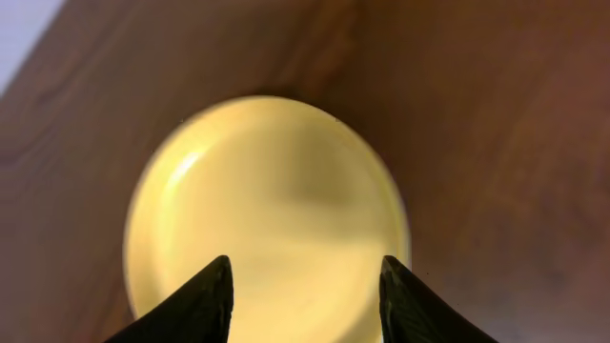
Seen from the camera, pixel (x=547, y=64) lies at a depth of 171 millimetres.
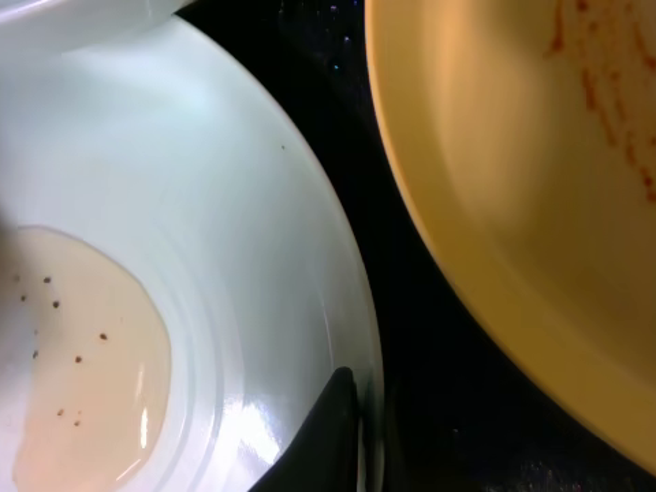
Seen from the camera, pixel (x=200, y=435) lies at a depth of 108 millimetres.
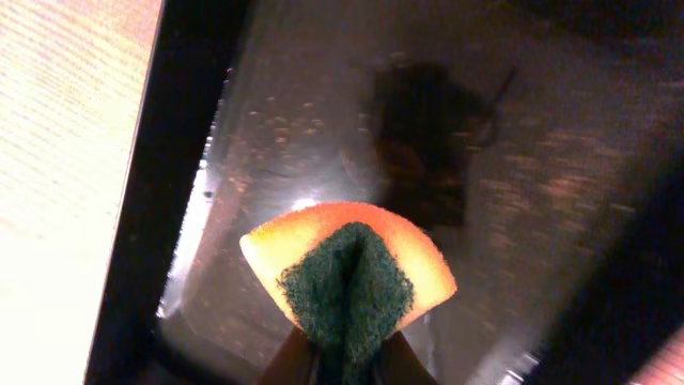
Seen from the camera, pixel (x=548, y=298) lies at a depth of 148 millimetres.
